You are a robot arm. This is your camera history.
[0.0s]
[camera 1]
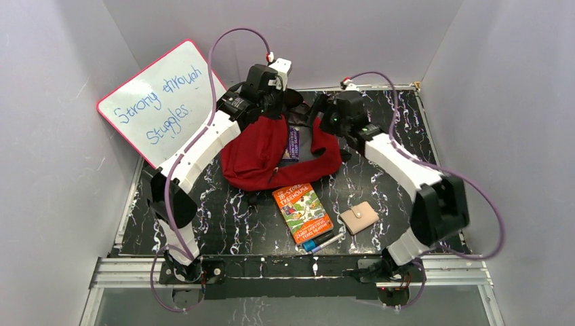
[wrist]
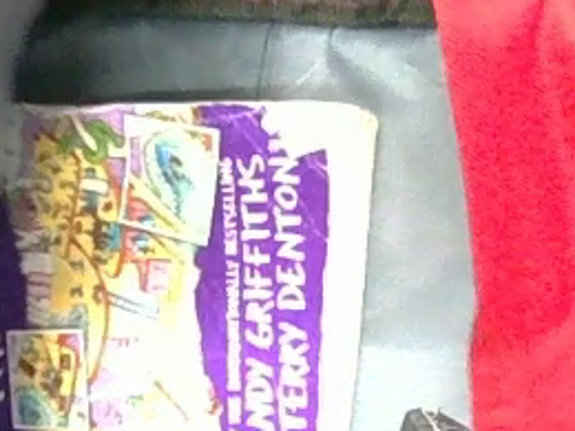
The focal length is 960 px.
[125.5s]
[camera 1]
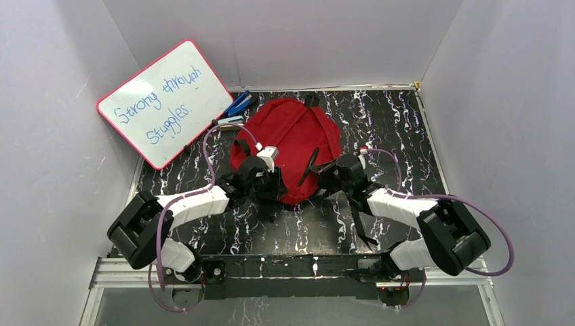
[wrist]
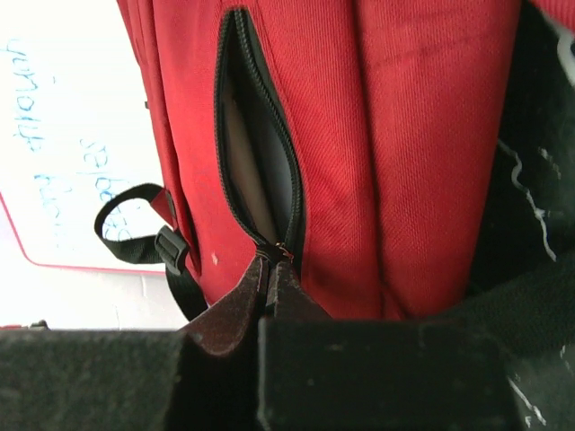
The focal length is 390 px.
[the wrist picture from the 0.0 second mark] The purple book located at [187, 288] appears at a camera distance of 325 mm.
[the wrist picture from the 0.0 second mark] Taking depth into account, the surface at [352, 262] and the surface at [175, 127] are 74 mm apart.
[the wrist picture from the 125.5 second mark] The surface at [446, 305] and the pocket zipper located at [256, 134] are 97 mm apart.
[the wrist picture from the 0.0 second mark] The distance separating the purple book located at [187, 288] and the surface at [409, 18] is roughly 113 mm.
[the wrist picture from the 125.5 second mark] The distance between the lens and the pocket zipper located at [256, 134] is 153 mm.
